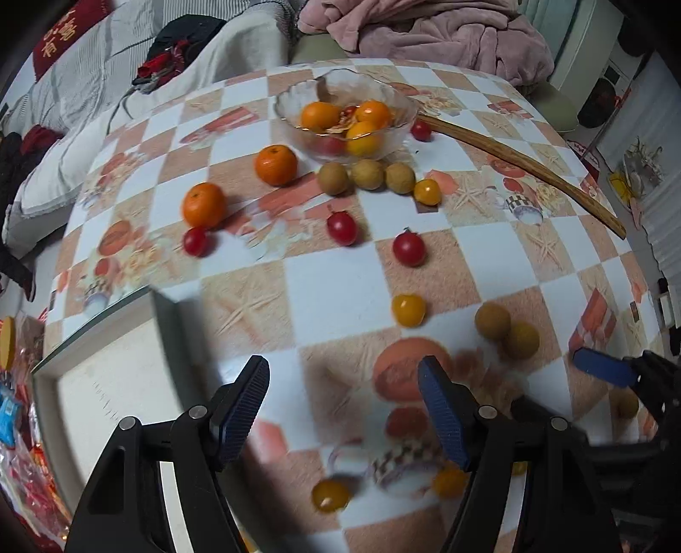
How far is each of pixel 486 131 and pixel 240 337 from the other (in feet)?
1.155

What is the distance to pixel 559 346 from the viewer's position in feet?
0.516

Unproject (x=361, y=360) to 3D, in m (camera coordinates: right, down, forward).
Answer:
(0.011, 0.043, 0.157)

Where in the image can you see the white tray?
(111, 400)

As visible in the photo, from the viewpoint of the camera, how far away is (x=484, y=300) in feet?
0.564

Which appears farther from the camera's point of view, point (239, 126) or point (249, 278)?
point (239, 126)

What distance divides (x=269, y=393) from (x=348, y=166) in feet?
0.590

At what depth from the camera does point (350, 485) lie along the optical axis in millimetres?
128

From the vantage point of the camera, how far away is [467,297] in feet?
0.565

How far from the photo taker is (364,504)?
123mm

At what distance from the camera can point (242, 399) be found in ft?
0.275

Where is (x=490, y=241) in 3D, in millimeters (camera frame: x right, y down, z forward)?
(122, -41, 190)

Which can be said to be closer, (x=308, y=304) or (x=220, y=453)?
(x=220, y=453)

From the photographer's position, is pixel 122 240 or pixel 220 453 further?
pixel 122 240

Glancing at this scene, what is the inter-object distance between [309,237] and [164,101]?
1.311 ft

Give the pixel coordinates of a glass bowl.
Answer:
(297,96)

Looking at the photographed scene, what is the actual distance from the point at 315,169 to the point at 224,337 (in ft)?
0.518

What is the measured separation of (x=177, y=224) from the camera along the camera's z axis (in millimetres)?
194

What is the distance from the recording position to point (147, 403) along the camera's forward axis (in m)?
0.137
